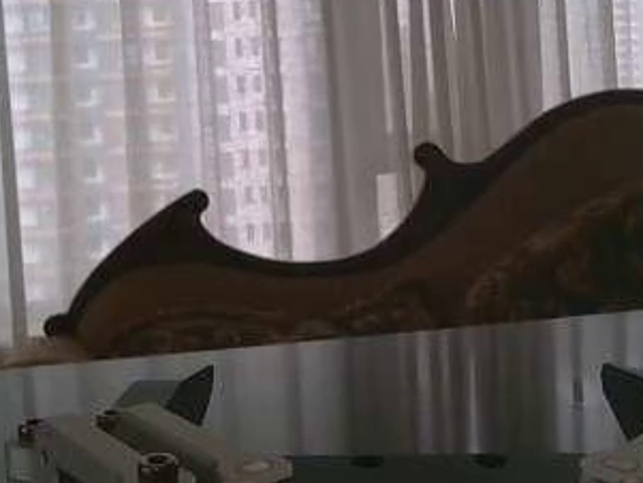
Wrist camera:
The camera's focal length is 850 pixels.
[request] Depth to the surface at (186, 37), please. Answer in cm. Answer in a sentence.
[reply] The surface at (186, 37) sits about 244 cm away.
[request] How far are the surface at (366, 263) and the surface at (620, 41) from each other (cm)? Tell me briefly.
[reply] Around 130 cm, point to point.
[request] For this photo, is the surface at (317, 114) or the surface at (366, 263) closer to the camera? Answer in a sentence.
[reply] The surface at (366, 263) is the nearer one.
[request] does the surface at (101, 60) exceed 190 cm in distance from the camera
True or false?
[reply] True.
[request] Distance of the surface at (30, 229) from the lens (cm)? Tell me briefly.
[reply] Close to 244 cm.
[request] Estimate the camera's range to the surface at (127, 92). Answer in cm. Tell me briefly.
[reply] Roughly 243 cm from the viewpoint.
[request] distance from the surface at (317, 114) to the surface at (101, 60) (cm)? Tell me briefly.
[reply] Close to 64 cm.
